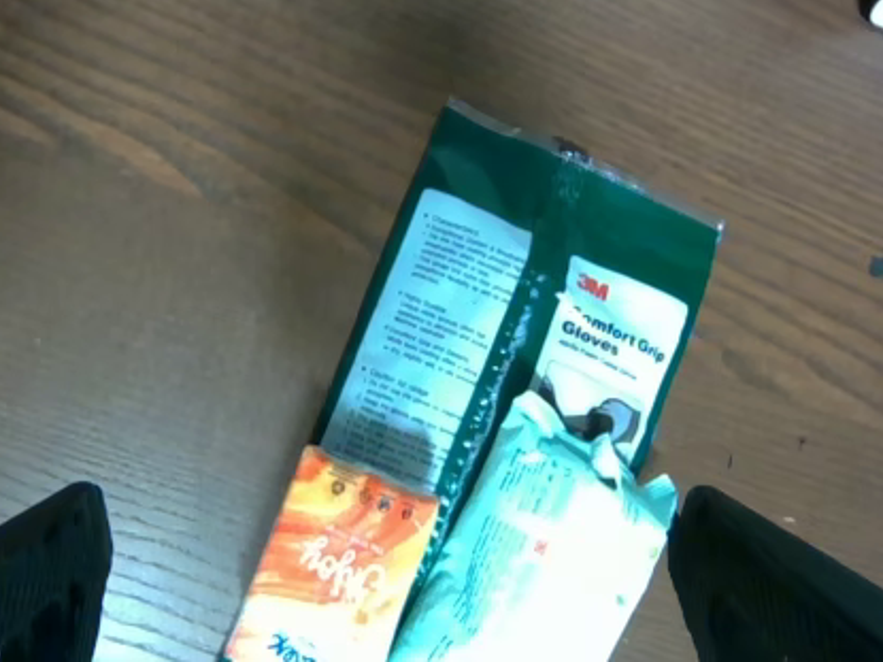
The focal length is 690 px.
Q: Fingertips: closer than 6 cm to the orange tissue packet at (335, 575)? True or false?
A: false
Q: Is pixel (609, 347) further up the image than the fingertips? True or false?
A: true
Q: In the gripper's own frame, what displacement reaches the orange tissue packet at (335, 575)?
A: left 1.6 cm, then down 11.9 cm, then forward 9.3 cm
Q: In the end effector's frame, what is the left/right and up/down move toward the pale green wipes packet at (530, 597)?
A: right 5.2 cm, then down 13.7 cm
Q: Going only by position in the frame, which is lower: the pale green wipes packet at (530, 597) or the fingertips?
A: the pale green wipes packet at (530, 597)
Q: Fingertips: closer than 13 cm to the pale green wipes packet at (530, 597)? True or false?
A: false
